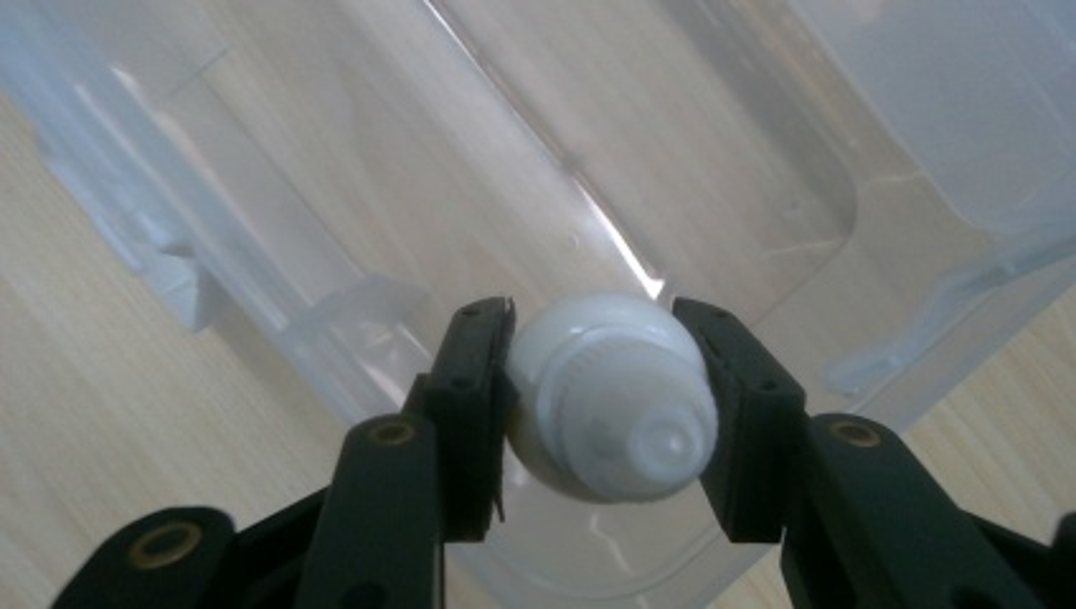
Input: Quick check: width of the white bottle (cm)?
Output: 2.8cm
